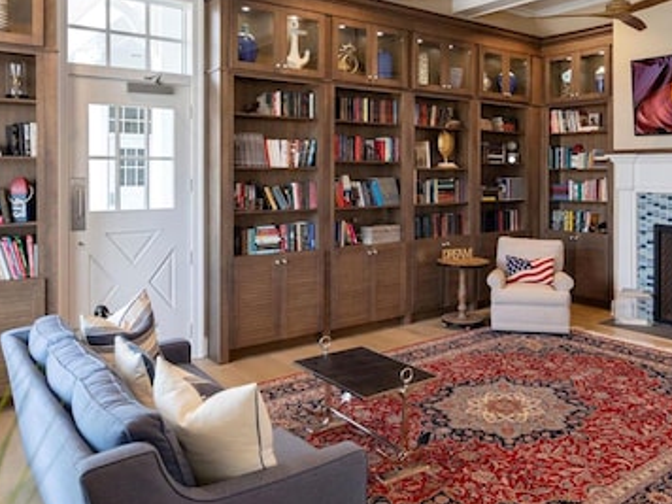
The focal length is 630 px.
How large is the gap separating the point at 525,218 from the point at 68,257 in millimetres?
4672

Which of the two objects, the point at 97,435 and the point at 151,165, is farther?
the point at 151,165

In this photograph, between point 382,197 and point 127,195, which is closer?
point 127,195

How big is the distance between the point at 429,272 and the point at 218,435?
14.2 feet

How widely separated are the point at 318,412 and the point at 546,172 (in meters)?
4.30

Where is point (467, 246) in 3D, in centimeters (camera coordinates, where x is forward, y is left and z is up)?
(641, -135, 6)

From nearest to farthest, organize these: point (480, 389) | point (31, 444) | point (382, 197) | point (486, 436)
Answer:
1. point (31, 444)
2. point (486, 436)
3. point (480, 389)
4. point (382, 197)

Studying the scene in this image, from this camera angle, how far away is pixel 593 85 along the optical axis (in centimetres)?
657

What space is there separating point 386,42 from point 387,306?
2.45 m

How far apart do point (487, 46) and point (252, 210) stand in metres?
3.10

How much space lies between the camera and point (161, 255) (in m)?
5.00

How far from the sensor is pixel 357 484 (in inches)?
86.1

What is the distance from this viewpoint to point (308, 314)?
17.8 ft

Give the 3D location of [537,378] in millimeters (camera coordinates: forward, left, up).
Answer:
(4349, -1389, -863)

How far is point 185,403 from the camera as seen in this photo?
2.15 m

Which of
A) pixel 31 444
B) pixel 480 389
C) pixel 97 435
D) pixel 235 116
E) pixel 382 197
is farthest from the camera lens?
pixel 382 197

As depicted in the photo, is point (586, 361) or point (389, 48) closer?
point (586, 361)

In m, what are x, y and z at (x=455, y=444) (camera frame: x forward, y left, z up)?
(3.41, -0.64, -1.01)

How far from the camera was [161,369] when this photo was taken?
7.54 feet

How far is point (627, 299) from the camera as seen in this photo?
5.86 metres

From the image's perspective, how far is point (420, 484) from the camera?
9.96 ft

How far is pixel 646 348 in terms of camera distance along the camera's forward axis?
4960 mm

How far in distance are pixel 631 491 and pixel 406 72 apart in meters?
4.06
